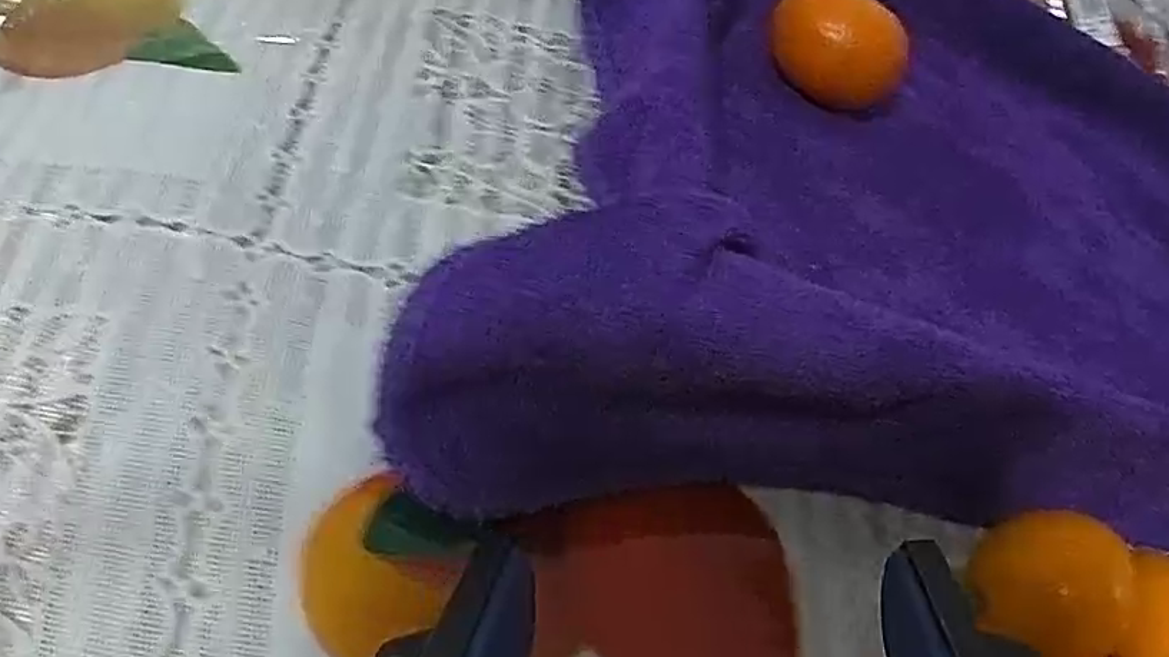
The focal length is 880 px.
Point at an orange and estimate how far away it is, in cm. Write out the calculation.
Position in the image: (837, 43)
Endpoints: (777, 5), (898, 85)
Span in pixels = sqrt((898 - 777)^2 + (85 - 5)^2) = 145 px
Actual span: about 4.2 cm
Depth = focal length * actual span / span in pixels = 880 * 4.2 / 145 = 25.5 cm
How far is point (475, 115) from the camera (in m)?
0.19
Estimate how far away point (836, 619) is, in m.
0.15
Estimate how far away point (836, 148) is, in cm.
23.9
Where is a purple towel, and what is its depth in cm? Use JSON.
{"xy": [973, 302], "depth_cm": 22.1}
